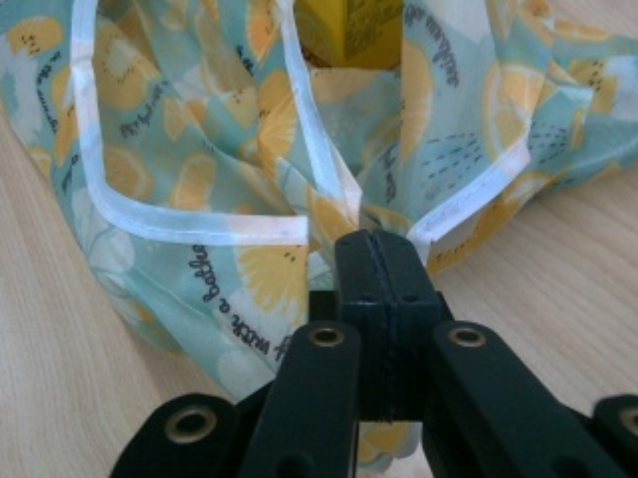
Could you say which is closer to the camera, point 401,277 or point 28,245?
point 401,277

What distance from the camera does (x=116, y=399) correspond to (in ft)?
0.501

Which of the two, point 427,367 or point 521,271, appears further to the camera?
point 521,271

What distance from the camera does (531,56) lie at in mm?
148

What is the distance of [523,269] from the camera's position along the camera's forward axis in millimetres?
166

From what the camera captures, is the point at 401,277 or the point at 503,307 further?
the point at 503,307

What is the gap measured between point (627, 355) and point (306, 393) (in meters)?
0.146

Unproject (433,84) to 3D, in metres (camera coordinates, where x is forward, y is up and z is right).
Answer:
(0.140, 0.050, 0.037)

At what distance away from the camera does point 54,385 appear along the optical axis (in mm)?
156

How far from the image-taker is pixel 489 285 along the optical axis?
164mm

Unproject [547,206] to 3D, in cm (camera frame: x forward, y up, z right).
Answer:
(17.8, 1.4, 9.5)

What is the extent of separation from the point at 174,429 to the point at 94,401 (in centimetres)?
11.9

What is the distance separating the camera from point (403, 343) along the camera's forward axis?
79 mm

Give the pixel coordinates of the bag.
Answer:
[200, 158]

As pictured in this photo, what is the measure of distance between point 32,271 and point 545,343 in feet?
0.653

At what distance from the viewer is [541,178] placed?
157mm

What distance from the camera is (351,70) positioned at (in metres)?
0.183
